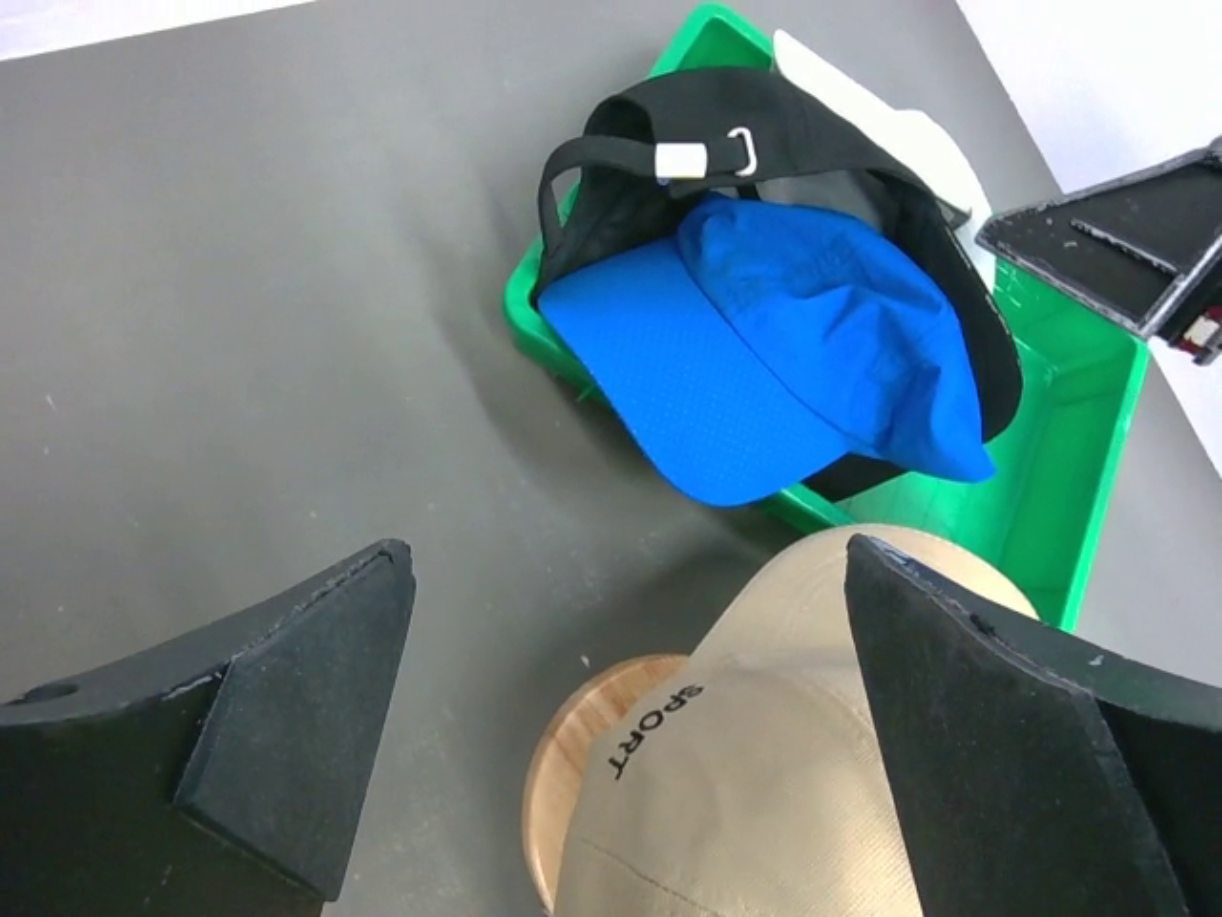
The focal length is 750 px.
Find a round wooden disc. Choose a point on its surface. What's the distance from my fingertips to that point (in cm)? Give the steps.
Where the fingertips would meet: at (625, 556), depth ~ 14.9 cm
Round wooden disc: at (608, 696), depth ~ 37.8 cm
Ahead = object depth - fingertip depth = 37.8 - 14.9 = 22.9 cm
Right of the fingertips ~ -0.7 cm
Down from the fingertips ~ 10.1 cm
Straight-line distance = sqrt(ahead**2 + right**2 + down**2) = sqrt(22.9**2 + (-0.7)**2 + 10.1**2) = 25.0 cm
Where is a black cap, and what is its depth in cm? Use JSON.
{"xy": [680, 134], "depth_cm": 31.8}
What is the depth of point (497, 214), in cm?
43.4
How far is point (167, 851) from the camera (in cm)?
7.3
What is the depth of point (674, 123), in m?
0.321
